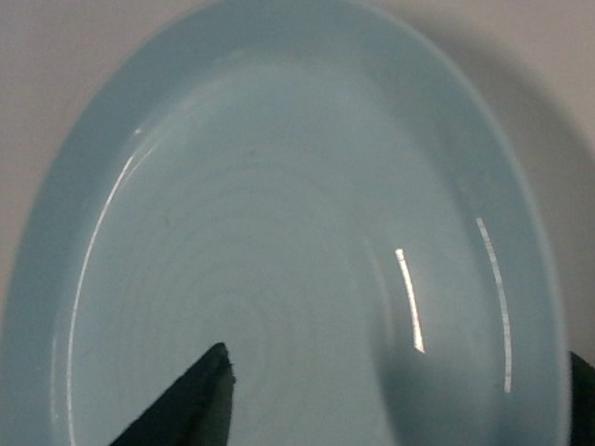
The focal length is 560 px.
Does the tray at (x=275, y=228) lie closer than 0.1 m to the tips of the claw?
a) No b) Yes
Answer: b) Yes
